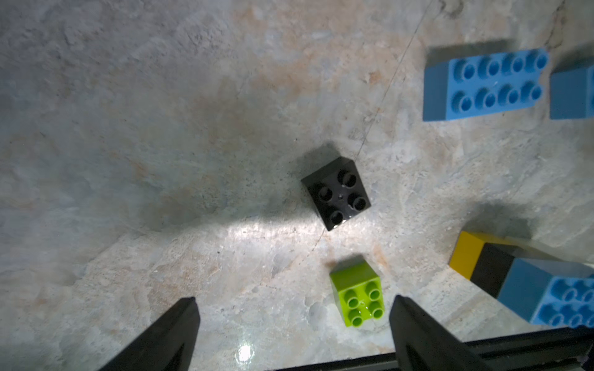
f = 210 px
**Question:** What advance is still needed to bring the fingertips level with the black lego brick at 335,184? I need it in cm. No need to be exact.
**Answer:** 5 cm in the pointing direction.

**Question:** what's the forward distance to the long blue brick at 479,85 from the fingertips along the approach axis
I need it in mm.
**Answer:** Still 74 mm.

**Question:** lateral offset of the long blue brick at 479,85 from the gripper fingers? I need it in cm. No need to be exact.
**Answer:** Close to 11 cm to the right.

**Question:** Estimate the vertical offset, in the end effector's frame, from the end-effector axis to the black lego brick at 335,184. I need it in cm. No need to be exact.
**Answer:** Go 3 cm up.

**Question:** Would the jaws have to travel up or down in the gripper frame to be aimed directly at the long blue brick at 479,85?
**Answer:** It's up.

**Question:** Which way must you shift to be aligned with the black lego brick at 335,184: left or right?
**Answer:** Right, judging by the image.

